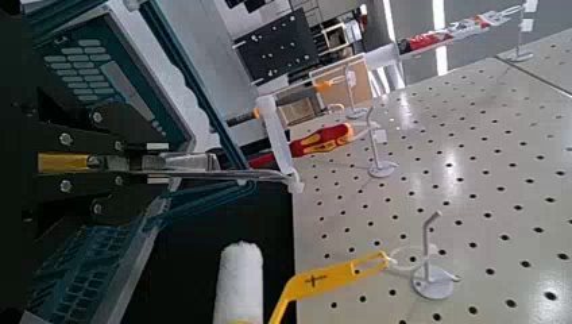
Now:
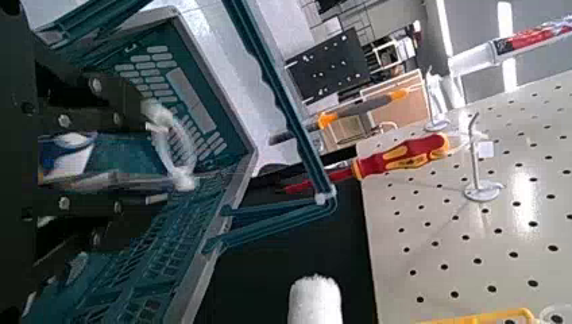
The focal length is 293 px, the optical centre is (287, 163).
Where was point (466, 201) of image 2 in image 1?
[369, 178]
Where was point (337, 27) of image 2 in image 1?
[287, 6]
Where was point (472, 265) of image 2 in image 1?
[367, 227]
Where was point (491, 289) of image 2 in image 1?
[376, 243]
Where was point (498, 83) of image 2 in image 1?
[433, 66]
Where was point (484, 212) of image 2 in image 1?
[381, 186]
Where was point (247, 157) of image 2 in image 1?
[184, 145]
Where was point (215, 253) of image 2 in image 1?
[154, 230]
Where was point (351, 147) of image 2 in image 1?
[288, 131]
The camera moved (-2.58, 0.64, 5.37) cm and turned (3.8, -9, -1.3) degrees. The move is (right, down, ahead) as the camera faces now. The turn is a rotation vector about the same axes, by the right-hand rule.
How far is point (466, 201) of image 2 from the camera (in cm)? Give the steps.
Same point in image 1: (369, 178)
Lens distortion: small
Corrected for the turn = (369, 178) rotated by (-3.8, 9, 1.3) degrees = (421, 202)
Shift in x = 421 - 466 = -45 px
Pixels from centre = 421 - 287 = 134 px
Depth = (focal length · move right - pixels from centre · move ahead) / shift = (293 · (-2.58) - 134 · 5.37) / (-45) = (-755.94 - 719.58) / (-45) = -1475.52 / (-45) = 32.8 cm
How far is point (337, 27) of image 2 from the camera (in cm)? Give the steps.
Same point in image 1: (287, 6)
Lens distortion: small
Corrected for the turn = (287, 6) rotated by (-3.8, 9, 1.3) degrees = (336, 29)
Shift in y = 29 - 27 = 2 px, too small to triangulate
Depth by eye ≈ 468.9 cm
